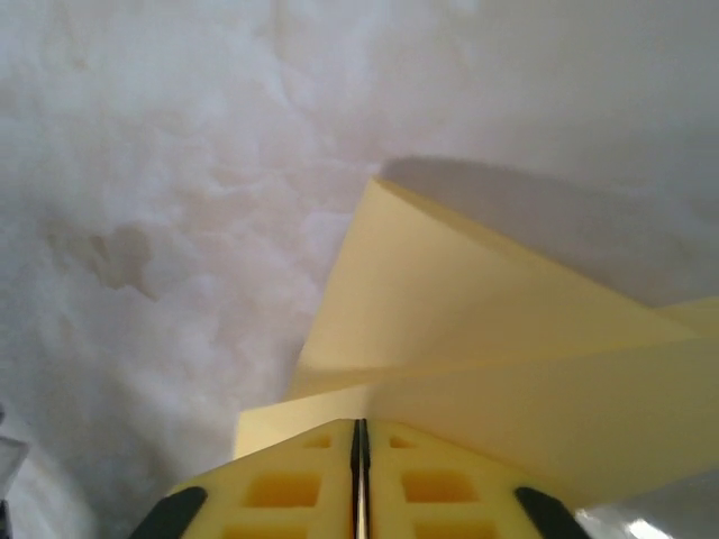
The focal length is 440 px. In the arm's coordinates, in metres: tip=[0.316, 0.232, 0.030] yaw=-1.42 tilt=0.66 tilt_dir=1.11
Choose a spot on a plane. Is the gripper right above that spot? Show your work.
Plane: at (449, 326)
Spot straight below the gripper: (407, 407)
Error right in the image ≈ 0.019 m
Error up in the image ≈ 0.028 m
Image right, in the arm's axes = (cos(yaw), sin(yaw)) = (cos(-1.42), sin(-1.42)) = (0.150, -0.989)
Image up, in the arm's axes = (-sin(yaw), cos(yaw)) = (0.989, 0.150)
Move = error right × image right + error up × image up = 0.019 × (0.150, -0.989) + 0.028 × (0.989, 0.150) = (0.031, -0.015) m
Goal = tip + move = (0.316, 0.232) + (0.031, -0.015) = (0.347, 0.217) m
Length of the move = √(0.031² + (-0.015)²) = 0.034 m
Lined up (within 0.02 m)? 0.034 ≥ 0.02, so no
